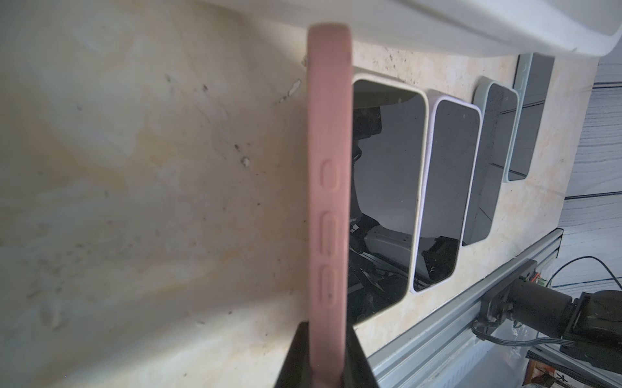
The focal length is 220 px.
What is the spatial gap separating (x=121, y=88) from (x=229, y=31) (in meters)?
0.043

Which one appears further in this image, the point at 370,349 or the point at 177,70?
the point at 370,349

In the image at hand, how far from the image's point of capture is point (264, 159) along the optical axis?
103 mm

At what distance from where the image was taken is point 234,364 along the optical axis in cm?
11.7

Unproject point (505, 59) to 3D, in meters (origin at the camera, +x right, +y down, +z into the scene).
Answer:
(0.182, -0.130, 0.210)

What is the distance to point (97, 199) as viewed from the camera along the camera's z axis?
0.075m

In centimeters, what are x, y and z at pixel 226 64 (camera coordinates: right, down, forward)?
(-3.6, -5.1, 8.7)

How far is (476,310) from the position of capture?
295 millimetres

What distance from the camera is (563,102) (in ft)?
1.097

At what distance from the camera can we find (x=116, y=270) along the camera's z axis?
0.082 meters

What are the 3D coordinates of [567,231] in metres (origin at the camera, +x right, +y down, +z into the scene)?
(0.568, 0.062, 0.490)

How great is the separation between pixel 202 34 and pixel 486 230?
0.989 feet

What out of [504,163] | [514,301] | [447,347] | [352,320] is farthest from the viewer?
[514,301]

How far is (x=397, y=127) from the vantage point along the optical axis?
0.138 m

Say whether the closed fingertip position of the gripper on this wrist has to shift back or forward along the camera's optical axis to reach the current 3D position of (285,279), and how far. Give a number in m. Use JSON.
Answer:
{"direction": "forward", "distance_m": 0.028}

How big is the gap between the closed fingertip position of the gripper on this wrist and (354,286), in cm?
6.0

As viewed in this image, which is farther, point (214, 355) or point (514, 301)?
point (514, 301)

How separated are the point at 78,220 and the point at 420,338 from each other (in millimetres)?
272

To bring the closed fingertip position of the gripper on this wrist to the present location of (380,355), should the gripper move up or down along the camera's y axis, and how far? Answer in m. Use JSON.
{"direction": "down", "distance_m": 0.078}

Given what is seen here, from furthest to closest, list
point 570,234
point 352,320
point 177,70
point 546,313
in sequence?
point 570,234, point 546,313, point 352,320, point 177,70

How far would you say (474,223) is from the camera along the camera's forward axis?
22.8 centimetres

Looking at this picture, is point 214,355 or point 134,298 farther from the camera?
point 214,355

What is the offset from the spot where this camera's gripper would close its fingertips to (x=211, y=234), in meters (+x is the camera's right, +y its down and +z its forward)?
(-0.047, -0.037, 0.002)

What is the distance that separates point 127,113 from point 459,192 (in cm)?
23.2

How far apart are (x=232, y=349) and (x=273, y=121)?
0.111 metres

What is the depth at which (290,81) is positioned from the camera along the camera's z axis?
102 millimetres

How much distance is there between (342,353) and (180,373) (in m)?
0.089
